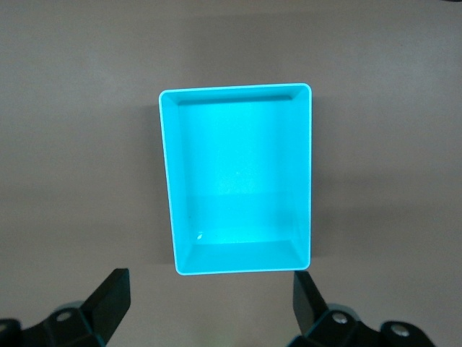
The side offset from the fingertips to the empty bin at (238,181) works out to 3 centimeters to the right.
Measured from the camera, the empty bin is 56 centimeters away.
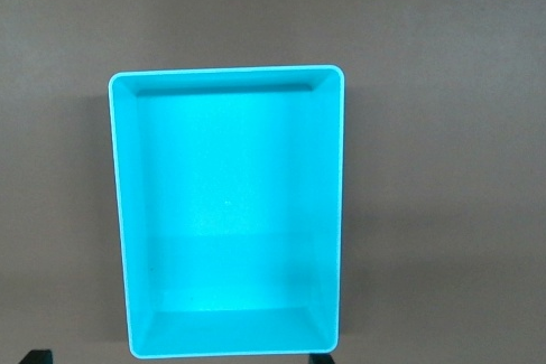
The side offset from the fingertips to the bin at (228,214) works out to 3 centimeters to the right.
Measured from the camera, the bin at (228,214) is 57 centimeters away.
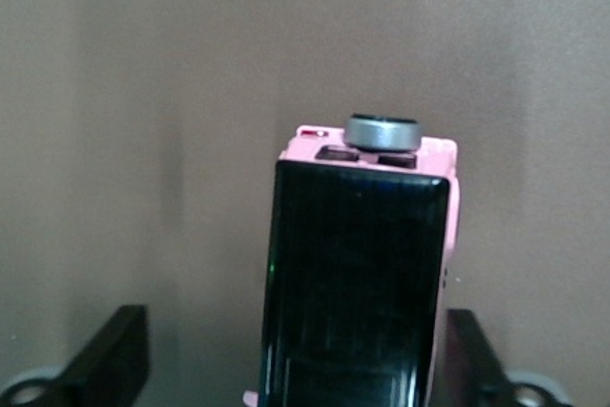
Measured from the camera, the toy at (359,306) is 12 centimeters away.
